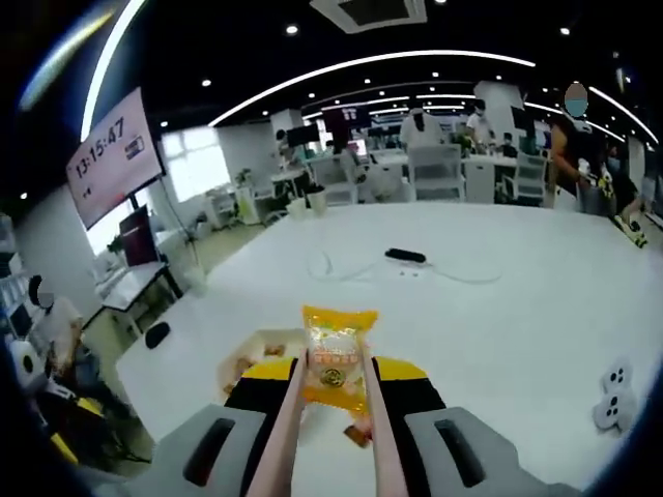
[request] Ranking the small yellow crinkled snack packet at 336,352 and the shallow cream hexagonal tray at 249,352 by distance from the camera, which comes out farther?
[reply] The shallow cream hexagonal tray.
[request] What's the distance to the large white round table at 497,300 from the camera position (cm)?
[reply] 36.1 cm.
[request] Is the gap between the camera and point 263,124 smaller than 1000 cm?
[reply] Yes.
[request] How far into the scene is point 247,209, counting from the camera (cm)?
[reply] 382.2 cm.
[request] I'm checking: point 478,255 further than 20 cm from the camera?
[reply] Yes.
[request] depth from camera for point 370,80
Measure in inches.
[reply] 157.9 in.
